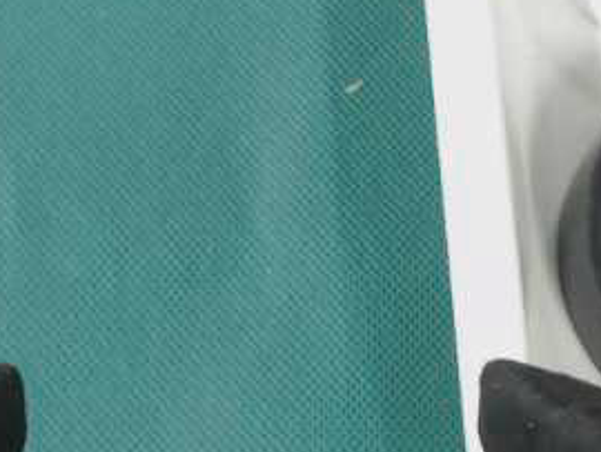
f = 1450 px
Query: Depth estimate for the spot at pixel (161, 163), please.
Result: The depth is 265 mm.
Query: Say the depth of the spot at pixel (208, 337).
Result: 256 mm, roughly.
Query: Can you tell how much farther the camera is from the spot at pixel (214, 446) than from the spot at pixel (488, 368)?
Result: Estimated 96 mm.
Query: So how far away from us is the spot at pixel (92, 444) in this picture?
Result: The camera is 248 mm from the spot at pixel (92, 444).
Query: Is the spot at pixel (352, 406) more than 100 mm from where the picture was taken? Return a boolean.
Result: True
Query: Checking: how far is the spot at pixel (432, 197) from my camera right now?
Result: Depth: 267 mm.
